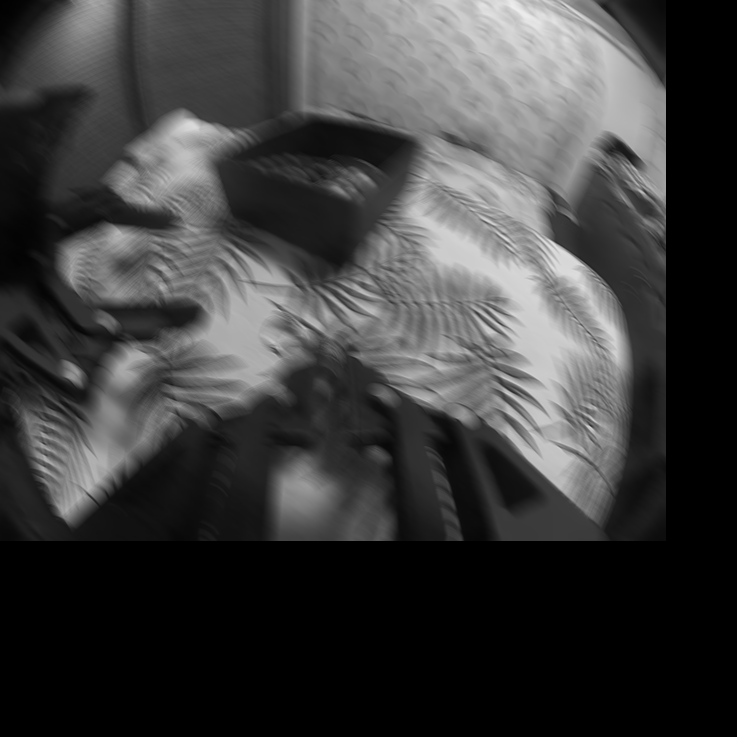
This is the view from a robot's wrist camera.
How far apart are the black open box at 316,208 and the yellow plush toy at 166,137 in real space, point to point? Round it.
Roughly 68 cm
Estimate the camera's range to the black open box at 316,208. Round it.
Roughly 14 cm
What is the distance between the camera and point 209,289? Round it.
Roughly 16 cm
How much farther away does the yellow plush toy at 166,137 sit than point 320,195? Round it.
Roughly 38 cm
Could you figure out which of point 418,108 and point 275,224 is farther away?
Point 418,108
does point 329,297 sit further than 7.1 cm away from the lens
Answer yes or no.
Yes
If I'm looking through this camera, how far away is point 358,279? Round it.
Roughly 17 cm
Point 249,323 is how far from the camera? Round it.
Roughly 15 cm
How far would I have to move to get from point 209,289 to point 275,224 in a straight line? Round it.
Roughly 7 cm
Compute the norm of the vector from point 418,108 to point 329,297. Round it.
Roughly 203 cm
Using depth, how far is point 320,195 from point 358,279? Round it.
Roughly 6 cm
